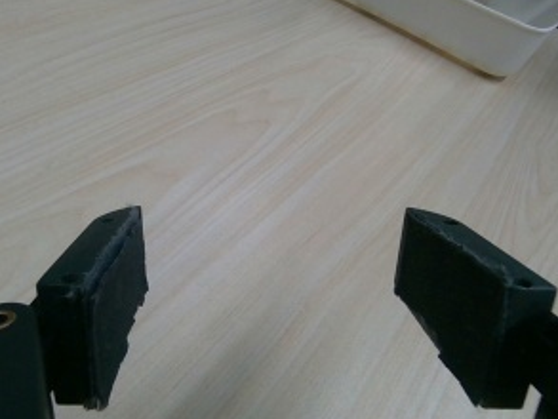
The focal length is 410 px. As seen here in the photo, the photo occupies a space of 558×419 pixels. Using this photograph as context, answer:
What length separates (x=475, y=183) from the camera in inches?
11.24

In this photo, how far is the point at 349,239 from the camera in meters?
0.22

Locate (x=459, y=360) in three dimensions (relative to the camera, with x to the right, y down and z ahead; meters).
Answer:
(0.035, 0.030, 0.085)

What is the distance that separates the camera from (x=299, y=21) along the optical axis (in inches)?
14.87

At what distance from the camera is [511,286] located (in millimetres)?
72

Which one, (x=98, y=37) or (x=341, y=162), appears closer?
(x=341, y=162)

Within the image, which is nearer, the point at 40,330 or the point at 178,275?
the point at 40,330

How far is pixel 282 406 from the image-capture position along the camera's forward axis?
0.16 metres

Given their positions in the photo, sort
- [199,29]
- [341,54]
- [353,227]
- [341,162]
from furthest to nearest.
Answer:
[341,54]
[199,29]
[341,162]
[353,227]

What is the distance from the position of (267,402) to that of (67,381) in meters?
0.11

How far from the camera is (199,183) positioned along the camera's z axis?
0.725ft

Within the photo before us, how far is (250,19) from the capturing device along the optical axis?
14.06 inches

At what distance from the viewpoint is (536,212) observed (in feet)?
0.93

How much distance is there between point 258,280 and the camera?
0.19 meters

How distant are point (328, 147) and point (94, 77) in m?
0.16

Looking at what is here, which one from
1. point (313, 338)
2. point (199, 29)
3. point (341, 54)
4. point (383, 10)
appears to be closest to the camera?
point (313, 338)

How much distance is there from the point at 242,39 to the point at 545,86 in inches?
11.38

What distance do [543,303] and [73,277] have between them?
7.9cm

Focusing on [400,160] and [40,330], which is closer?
[40,330]

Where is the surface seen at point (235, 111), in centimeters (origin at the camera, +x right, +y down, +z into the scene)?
(-2.9, -6.4, 26.9)

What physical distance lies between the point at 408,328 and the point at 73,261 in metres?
0.17

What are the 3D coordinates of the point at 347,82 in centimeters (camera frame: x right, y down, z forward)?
(5.2, -9.8, 32.8)

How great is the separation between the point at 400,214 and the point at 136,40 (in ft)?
0.72
